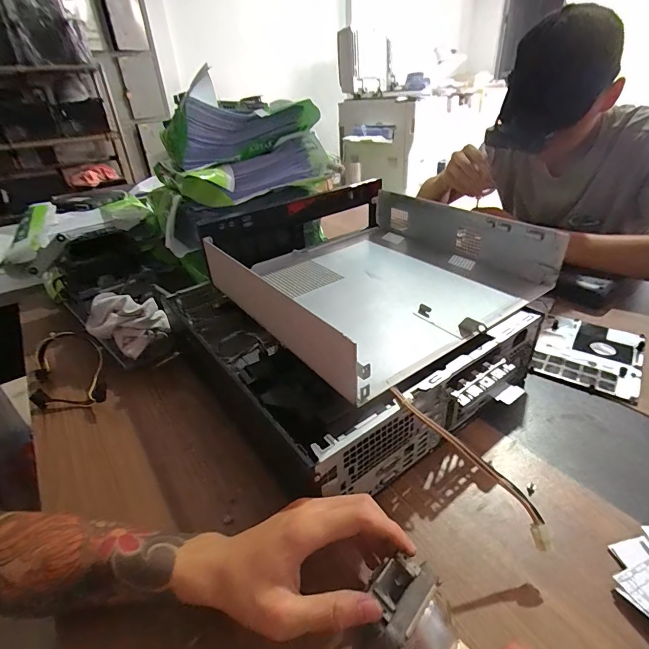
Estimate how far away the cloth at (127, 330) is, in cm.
56.6
